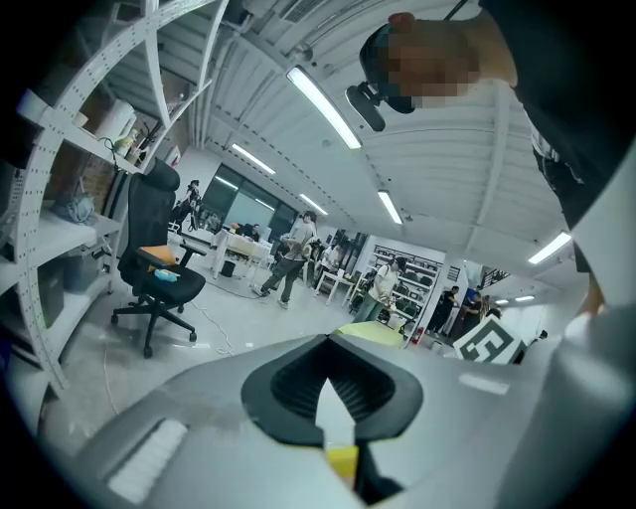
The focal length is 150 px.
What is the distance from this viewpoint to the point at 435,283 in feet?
10.051

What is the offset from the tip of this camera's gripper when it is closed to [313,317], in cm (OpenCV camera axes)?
(-15.4, 93.4, 225.3)

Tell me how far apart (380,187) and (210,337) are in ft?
10.722

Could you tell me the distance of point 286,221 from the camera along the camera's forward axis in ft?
14.835

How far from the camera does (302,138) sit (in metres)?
2.229

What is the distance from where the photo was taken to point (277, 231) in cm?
447.3

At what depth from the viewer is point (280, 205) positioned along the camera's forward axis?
4.304 meters

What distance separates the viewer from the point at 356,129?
167.4cm

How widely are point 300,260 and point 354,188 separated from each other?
2.121m

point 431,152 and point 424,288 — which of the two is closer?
point 431,152

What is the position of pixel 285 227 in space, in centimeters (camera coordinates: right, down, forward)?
(-114.8, -96.0, 455.3)

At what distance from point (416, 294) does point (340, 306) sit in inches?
75.59

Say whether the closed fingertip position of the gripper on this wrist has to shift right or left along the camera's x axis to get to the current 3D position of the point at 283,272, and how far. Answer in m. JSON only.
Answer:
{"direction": "left", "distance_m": 0.613}

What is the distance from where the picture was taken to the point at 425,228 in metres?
3.218

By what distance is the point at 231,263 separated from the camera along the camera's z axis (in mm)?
2393

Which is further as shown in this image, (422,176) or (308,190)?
(308,190)

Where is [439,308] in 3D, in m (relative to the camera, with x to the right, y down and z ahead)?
(3.192, 1.388, 3.354)

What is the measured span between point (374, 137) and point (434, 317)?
4.381 m

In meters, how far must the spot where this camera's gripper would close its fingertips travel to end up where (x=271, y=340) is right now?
1.534

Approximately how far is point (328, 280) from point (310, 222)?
218.6 cm

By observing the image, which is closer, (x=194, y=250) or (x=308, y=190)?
(x=194, y=250)

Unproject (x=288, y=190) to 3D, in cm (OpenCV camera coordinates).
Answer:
(-103.5, -207.4, 430.5)

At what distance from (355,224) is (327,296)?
233.1 centimetres

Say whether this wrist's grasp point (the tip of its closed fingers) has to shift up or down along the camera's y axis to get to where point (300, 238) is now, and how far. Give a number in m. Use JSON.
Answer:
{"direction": "up", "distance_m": 0.366}

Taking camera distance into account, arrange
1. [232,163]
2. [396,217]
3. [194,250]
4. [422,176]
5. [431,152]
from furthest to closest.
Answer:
[232,163]
[396,217]
[422,176]
[431,152]
[194,250]

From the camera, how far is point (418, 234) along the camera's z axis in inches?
145.27

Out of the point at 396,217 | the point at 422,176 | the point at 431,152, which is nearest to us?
the point at 431,152
